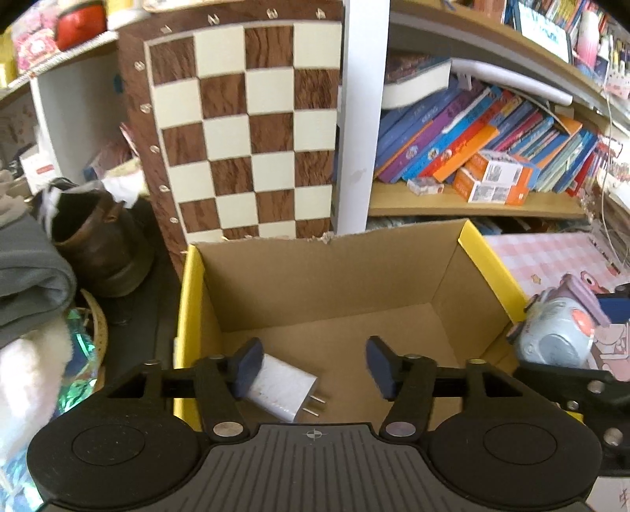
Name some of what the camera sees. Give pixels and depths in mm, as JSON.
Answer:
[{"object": "white charger plug", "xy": [282, 388], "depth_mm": 219}, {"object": "open cardboard box", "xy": [315, 271], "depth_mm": 243}, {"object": "brown shoe", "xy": [98, 244], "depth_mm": 202}, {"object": "chessboard", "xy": [248, 130], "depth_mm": 179}, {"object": "white shelf post", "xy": [358, 117], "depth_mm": 274}]

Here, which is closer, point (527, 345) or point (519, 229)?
point (527, 345)

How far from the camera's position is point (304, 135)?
0.190 meters

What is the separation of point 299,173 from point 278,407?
0.587 ft

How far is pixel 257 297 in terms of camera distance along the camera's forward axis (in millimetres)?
252

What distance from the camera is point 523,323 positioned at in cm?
12.3

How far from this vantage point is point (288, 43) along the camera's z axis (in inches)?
5.53

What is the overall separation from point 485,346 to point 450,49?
55.4 cm

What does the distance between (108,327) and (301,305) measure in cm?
19.5

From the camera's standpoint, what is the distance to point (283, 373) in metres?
0.228

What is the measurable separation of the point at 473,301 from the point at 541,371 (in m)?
0.149

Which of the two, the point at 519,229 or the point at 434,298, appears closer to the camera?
the point at 434,298

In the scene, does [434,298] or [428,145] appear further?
[428,145]

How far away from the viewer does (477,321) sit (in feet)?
0.771

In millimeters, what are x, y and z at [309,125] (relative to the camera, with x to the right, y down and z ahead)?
(-4, -101, 186)

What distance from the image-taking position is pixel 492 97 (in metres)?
0.343

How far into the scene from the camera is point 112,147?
400 millimetres

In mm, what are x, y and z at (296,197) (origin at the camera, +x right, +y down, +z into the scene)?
(-15, -59, 226)
